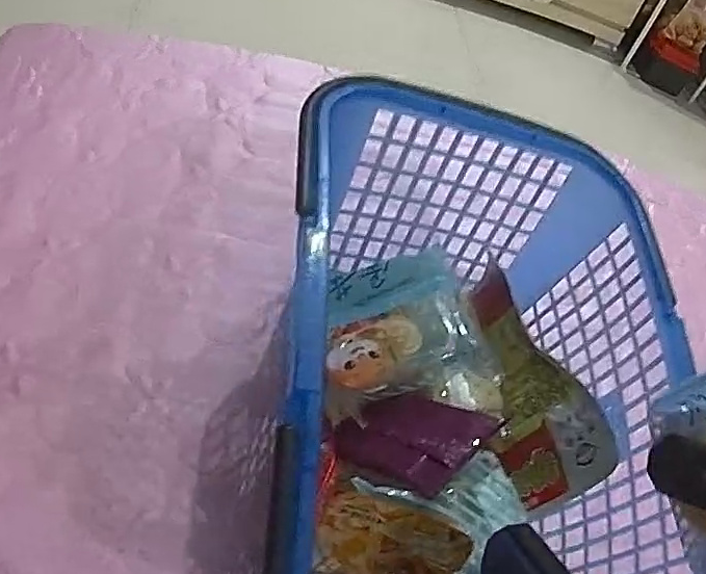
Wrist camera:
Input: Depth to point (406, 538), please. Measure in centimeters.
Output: Roughly 24.0 cm from the viewpoint.
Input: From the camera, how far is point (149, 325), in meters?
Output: About 0.324 m from the camera.
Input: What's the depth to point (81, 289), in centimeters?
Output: Around 32.4 cm.
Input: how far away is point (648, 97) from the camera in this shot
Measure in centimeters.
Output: Close to 170.3 cm.
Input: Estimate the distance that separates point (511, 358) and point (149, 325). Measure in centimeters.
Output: Estimated: 19.6 cm.
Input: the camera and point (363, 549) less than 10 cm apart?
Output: no
